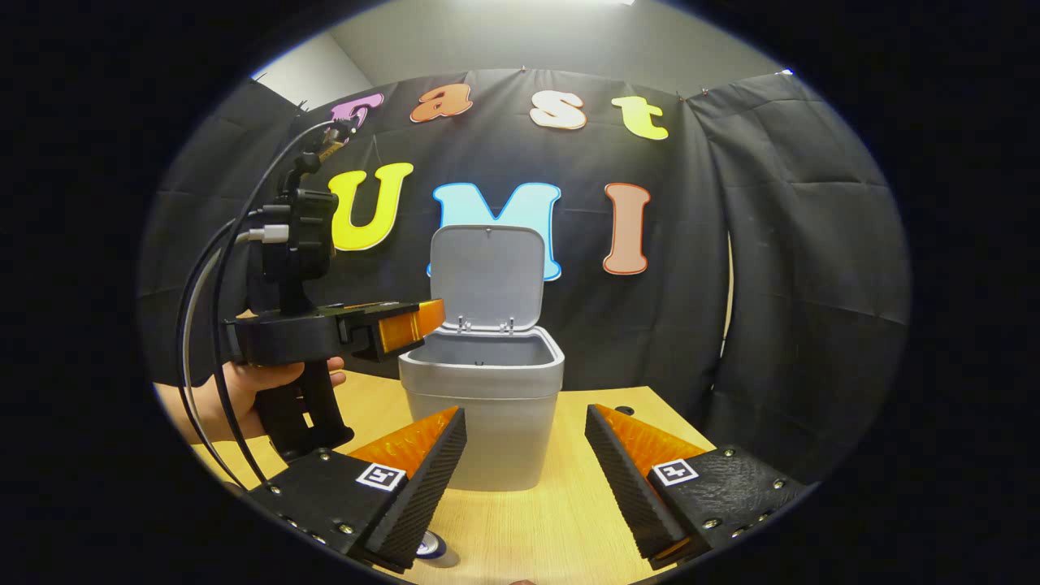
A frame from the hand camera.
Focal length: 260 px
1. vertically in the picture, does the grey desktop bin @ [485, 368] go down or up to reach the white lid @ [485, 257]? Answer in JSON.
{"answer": "up"}
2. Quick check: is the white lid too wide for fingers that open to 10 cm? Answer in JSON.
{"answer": true}
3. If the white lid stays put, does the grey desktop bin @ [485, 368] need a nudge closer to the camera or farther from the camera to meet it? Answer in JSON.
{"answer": "farther"}
